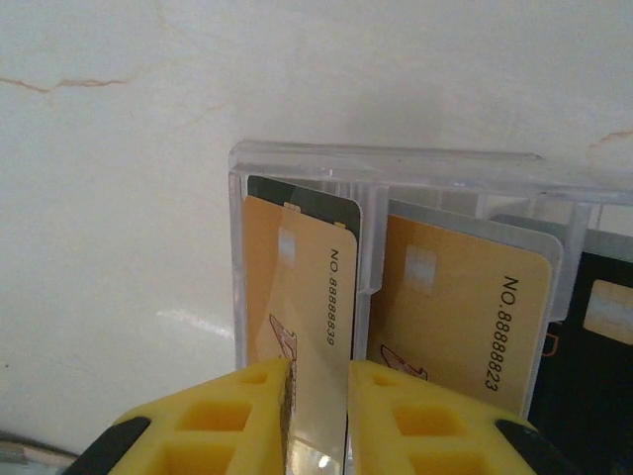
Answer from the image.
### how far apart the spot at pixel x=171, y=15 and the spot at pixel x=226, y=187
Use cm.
I'd say 6 centimeters.

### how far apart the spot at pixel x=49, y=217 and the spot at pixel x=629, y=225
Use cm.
I'd say 20 centimeters.

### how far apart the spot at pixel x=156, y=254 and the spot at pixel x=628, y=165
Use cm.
I'd say 16 centimeters.

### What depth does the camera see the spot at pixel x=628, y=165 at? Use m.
It's roughly 0.11 meters from the lens.

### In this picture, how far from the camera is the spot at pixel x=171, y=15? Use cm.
Looks like 12 centimeters.

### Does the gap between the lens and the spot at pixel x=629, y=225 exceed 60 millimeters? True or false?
True.

